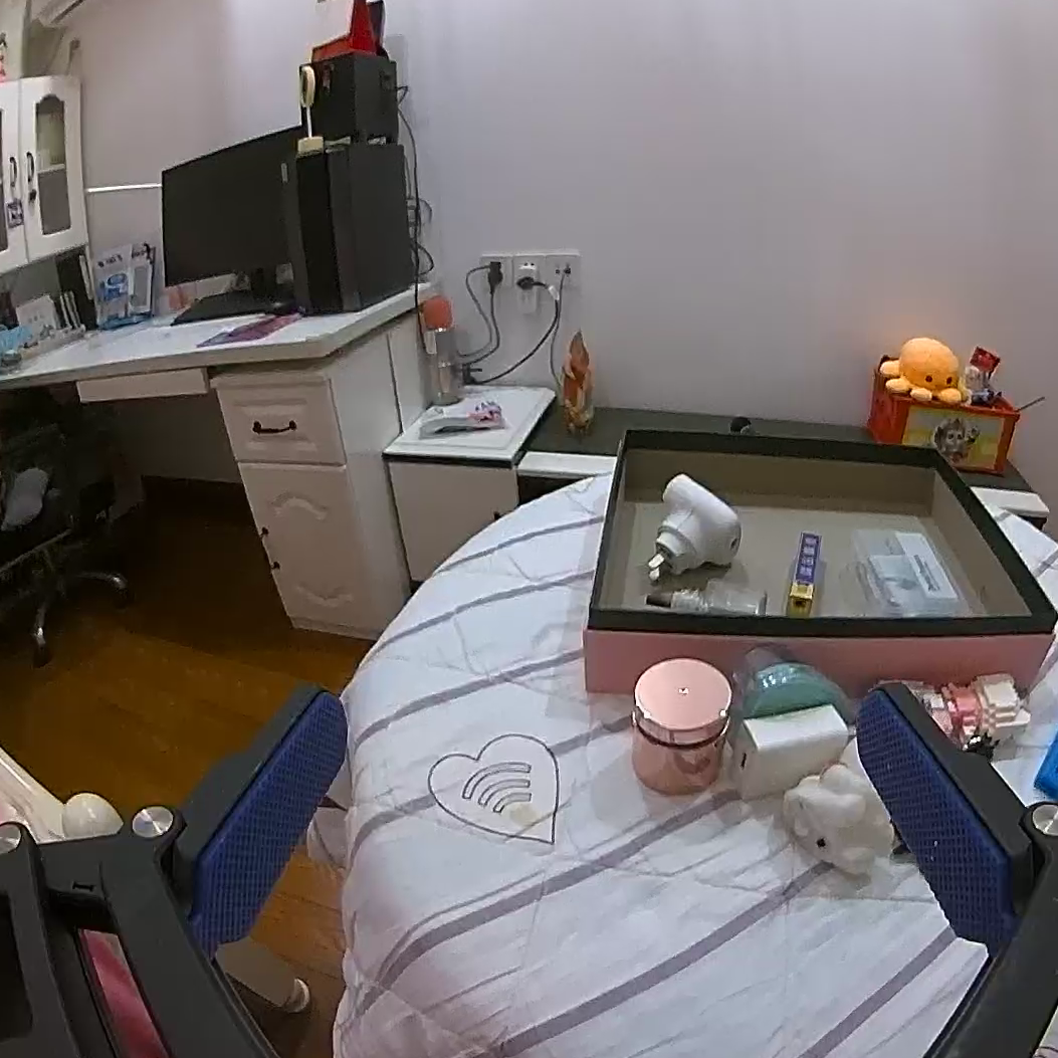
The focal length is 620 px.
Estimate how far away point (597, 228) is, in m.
1.345
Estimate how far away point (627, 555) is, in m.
0.443
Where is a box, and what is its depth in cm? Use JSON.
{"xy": [864, 498], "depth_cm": 50.3}
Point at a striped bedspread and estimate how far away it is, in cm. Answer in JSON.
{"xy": [580, 953], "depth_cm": 20.3}
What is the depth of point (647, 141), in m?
1.221
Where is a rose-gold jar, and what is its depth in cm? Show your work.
Position in the image: (680, 698)
Opposite edges: (633, 724), (726, 729)
Size in the image = sqrt((726 - 633)^2 + (729 - 724)^2) = 93 px
Actual size: about 4.1 cm
Depth = focal length * actual size / size in the image = 620 * 4.1 / 93 = 27.3 cm
